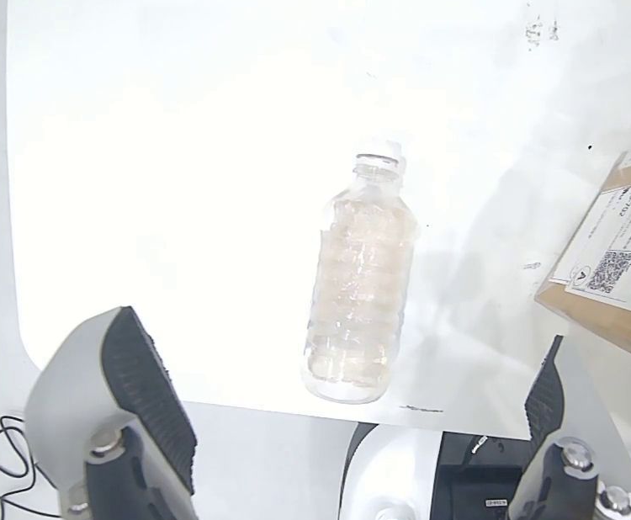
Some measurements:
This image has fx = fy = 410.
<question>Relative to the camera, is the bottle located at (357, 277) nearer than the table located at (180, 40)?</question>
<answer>Yes</answer>
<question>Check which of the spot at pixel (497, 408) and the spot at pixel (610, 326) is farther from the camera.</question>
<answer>The spot at pixel (497, 408)</answer>
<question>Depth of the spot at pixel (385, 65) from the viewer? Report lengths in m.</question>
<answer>Roughly 0.309 m</answer>
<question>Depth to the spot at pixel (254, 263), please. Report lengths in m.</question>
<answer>Roughly 0.333 m</answer>
